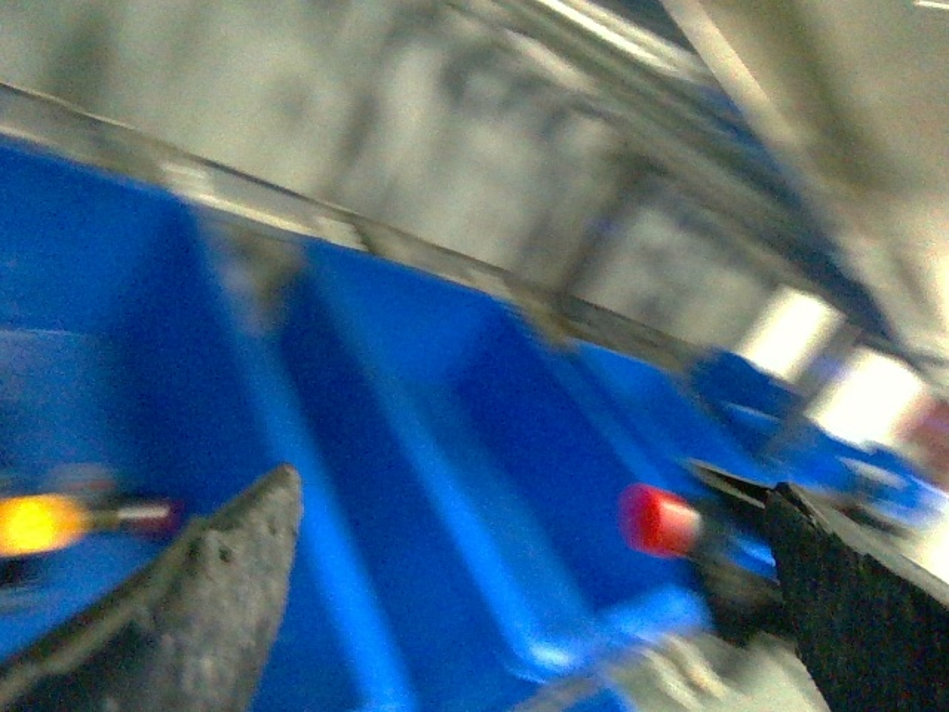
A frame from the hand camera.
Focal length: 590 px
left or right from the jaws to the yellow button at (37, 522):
Left
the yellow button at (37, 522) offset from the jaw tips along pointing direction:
0.178 metres
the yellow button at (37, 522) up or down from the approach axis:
Down
